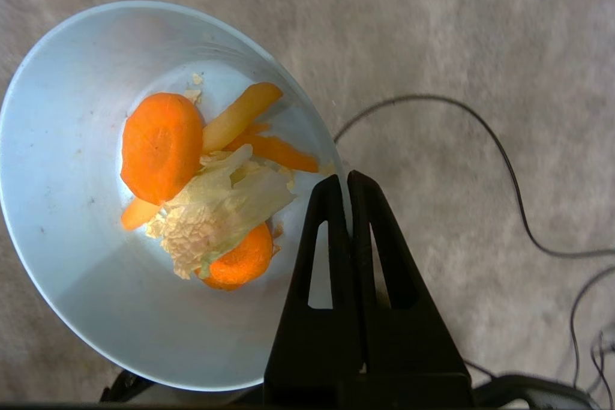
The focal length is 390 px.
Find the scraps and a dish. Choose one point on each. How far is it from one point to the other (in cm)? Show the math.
Scraps: at (199, 183), depth ~ 13.8 cm
Dish: at (66, 183), depth ~ 14.2 cm
Offset across the image ~ 5.1 cm
Depth offset = 14.2 - 13.8 = 0.4 cm
Distance = sqrt(offset across the image**2 + depth offset**2) = sqrt(5.1**2 + 0.4**2) = 5.1 cm
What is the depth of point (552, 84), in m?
0.655
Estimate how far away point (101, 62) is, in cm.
12.6
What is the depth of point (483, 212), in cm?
75.0
